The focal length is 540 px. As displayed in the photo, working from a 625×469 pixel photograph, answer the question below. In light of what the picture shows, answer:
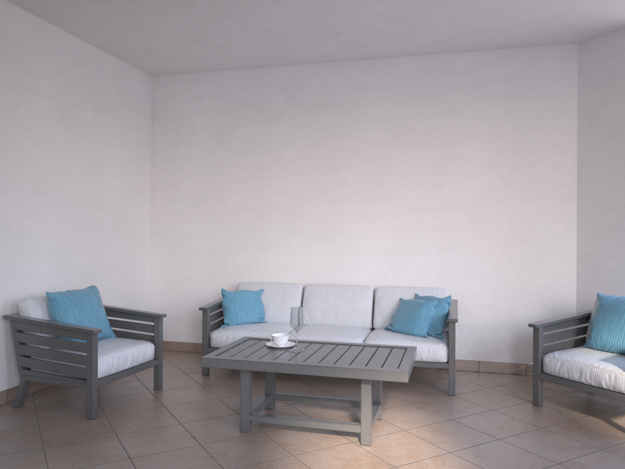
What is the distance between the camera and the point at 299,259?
532 cm

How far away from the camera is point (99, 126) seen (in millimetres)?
4902

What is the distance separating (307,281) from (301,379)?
105 cm

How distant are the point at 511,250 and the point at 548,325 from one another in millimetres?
1013

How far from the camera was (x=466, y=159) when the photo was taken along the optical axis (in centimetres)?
492

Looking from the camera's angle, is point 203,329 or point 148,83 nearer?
point 203,329

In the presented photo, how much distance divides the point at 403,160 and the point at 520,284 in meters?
1.54

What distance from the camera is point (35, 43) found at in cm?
416

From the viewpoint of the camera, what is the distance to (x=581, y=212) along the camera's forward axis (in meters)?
4.64

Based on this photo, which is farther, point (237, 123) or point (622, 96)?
point (237, 123)

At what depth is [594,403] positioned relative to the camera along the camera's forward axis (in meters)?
4.00

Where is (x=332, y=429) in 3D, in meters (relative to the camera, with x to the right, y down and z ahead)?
(0.12, 1.16, 3.22)

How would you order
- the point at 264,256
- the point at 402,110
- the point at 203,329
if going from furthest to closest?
1. the point at 264,256
2. the point at 402,110
3. the point at 203,329

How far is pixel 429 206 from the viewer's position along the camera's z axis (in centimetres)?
500

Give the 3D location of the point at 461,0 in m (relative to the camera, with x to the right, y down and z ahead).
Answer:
(1.06, -1.66, 3.85)

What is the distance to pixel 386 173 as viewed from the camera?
5.10 meters

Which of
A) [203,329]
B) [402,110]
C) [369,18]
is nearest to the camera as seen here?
[369,18]

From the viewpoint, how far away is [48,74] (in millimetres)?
4295

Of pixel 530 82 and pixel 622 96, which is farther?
pixel 530 82

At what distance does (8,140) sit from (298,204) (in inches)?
99.6

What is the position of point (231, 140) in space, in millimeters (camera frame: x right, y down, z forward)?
(-823, -960, 5509)

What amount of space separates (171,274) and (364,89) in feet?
8.94

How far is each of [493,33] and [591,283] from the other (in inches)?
88.2
